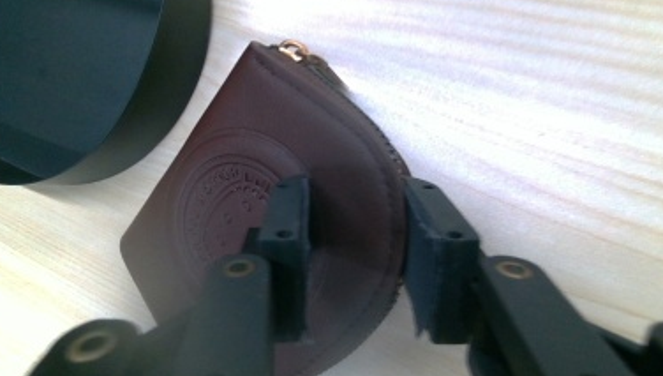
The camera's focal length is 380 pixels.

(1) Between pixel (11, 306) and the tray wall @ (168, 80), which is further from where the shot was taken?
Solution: pixel (11, 306)
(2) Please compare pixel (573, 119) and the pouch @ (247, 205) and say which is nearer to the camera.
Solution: the pouch @ (247, 205)
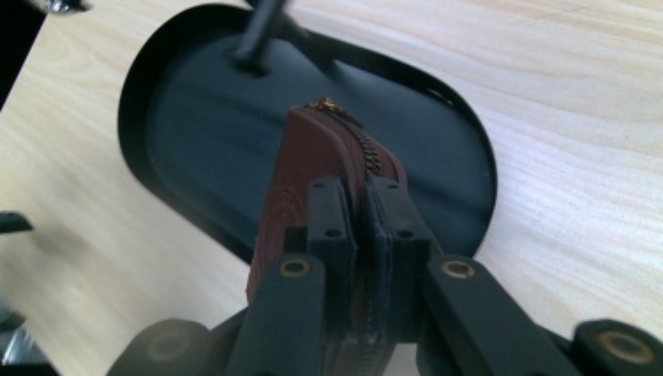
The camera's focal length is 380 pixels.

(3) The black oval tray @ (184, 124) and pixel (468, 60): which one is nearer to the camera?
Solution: pixel (468, 60)
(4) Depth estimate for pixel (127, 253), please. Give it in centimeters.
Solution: 31.4 centimetres
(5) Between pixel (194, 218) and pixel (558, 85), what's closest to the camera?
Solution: pixel (558, 85)
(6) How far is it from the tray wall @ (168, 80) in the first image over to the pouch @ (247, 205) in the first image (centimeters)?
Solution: 7.4 centimetres
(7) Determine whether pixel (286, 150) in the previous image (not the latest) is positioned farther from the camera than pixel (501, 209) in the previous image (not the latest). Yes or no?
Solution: no
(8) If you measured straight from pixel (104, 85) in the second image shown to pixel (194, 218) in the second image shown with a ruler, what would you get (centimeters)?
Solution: 17.9 centimetres
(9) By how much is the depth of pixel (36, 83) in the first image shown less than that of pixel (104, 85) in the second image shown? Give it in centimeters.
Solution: 17.5 centimetres
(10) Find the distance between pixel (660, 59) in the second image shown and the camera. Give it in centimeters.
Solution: 20.5 centimetres
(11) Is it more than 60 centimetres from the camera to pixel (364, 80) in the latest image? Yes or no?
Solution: no
